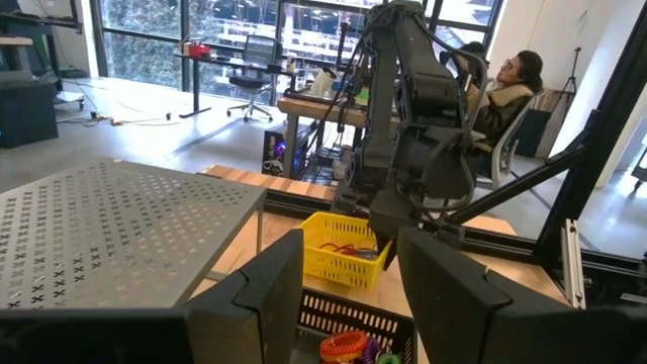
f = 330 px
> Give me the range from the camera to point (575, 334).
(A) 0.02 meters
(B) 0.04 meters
(B) 0.04 meters
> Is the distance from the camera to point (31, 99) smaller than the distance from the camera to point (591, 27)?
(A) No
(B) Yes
(B) Yes
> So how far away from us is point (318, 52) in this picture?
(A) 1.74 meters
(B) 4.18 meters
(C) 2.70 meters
(B) 4.18 meters
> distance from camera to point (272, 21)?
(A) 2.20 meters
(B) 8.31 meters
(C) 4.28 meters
(C) 4.28 meters
